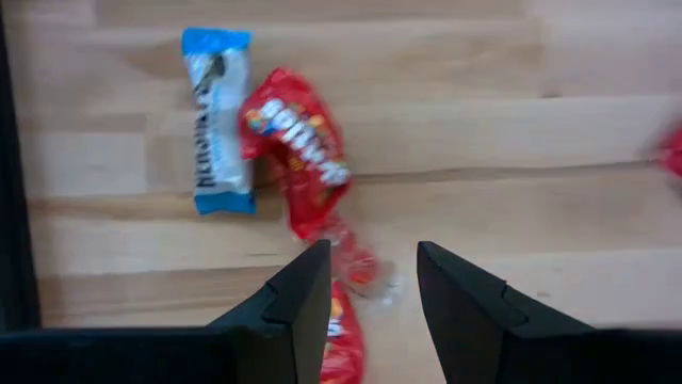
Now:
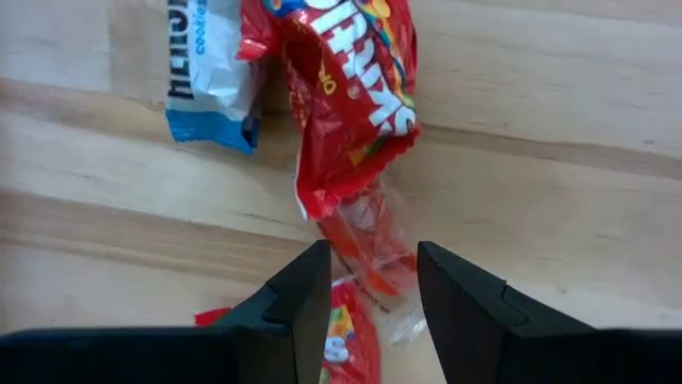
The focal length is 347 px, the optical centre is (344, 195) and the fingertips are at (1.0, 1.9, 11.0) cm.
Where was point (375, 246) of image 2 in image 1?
[344, 256]
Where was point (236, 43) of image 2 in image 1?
[239, 151]
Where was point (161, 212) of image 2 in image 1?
[193, 266]
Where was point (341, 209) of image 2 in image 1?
[318, 233]
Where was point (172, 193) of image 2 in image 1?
[199, 251]
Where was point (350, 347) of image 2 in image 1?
[341, 324]
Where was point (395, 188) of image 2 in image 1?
[353, 219]
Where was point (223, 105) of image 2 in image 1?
[234, 186]
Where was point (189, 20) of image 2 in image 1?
[210, 143]
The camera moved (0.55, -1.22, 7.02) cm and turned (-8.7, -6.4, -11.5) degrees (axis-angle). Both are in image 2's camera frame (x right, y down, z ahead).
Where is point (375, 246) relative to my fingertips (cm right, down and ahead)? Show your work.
Match in image 1: (344, 256)
Lens distortion: small
With the camera's turn undone = (344, 256) rotated by (8.7, 6.4, 11.5) degrees = (376, 206)
Disparity in y = 206 - 246 = -40 px
Pixels from centre = 206 - 195 = 11 px
Depth = (focal length * move down - pixels from centre * move ahead) / disparity = (347 * (-1.22) - 11 * 7.02) / (-40) = (-423.34 - 77.22) / (-40) = -500.56 / (-40) = 12.5 cm
Right of the camera = (x - centre x) * depth / focal length = (375 - 344) * 12.5 / 347 = 1.1 cm
Down from the camera = (y - centre y) * depth / focal length = (246 - 195) * 12.5 / 347 = 1.8 cm
Offset = (right, down, depth) - fingertips = (1.1, 1.8, 12.5) - (1.0, 1.9, 11.0) = (0.1, -0.1, 1.5) cm
Would closing now pinch that exact spot? maybe
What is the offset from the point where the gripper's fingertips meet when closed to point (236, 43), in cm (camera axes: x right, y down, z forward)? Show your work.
Match in image 1: (239, 151)
Lens distortion: small
With the camera's turn undone = (239, 151) rotated by (8.7, 6.4, 11.5) degrees = (293, 81)
Disparity in x = 293 - 236 = 57 px
Pixels from centre = 293 - 344 = -51 px
Depth = (focal length * move right - pixels from centre * move ahead) / disparity = (347 * 0.55 - (-51) * 7.02) / 57 = (190.85 - (-358.02)) / 57 = 548.87 / 57 = 9.6 cm
Right of the camera = (x - centre x) * depth / focal length = (236 - 344) * 9.6 / 347 = -3.0 cm
Down from the camera = (y - centre y) * depth / focal length = (43 - 195) * 9.6 / 347 = -4.2 cm
Offset = (right, down, depth) - fingertips = (-3.0, -4.2, 9.6) - (1.0, 1.9, 11.0) = (-4.0, -6.1, -1.4) cm
Would closing now pinch that exact spot? no
